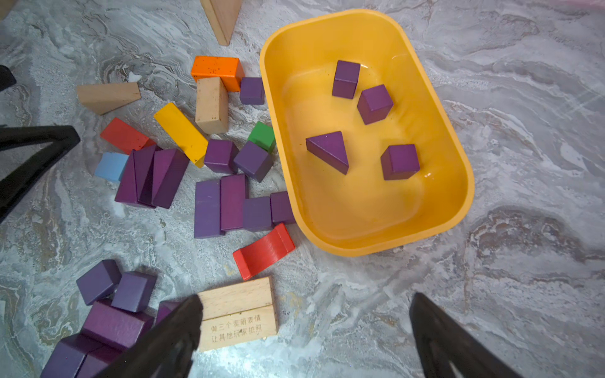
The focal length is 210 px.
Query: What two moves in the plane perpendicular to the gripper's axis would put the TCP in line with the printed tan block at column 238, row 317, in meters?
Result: left: 0.064 m, then down: 0.113 m
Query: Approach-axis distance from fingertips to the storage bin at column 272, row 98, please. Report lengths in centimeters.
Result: 16.9 cm
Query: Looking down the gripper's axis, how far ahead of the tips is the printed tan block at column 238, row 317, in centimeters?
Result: 6.9 cm
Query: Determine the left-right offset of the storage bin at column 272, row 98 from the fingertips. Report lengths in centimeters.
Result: left: 3.3 cm
